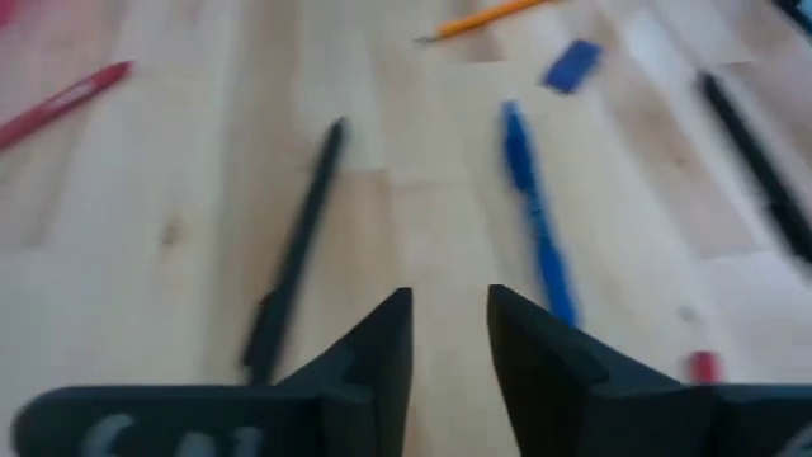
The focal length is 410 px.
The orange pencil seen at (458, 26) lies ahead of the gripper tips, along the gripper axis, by 195 mm.
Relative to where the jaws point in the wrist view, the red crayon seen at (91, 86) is 54 mm up.
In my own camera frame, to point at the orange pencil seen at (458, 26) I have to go up.
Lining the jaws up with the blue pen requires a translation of 46 mm right and 10 mm up.
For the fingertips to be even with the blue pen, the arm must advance 96 mm.
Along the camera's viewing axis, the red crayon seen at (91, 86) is 218 mm out.
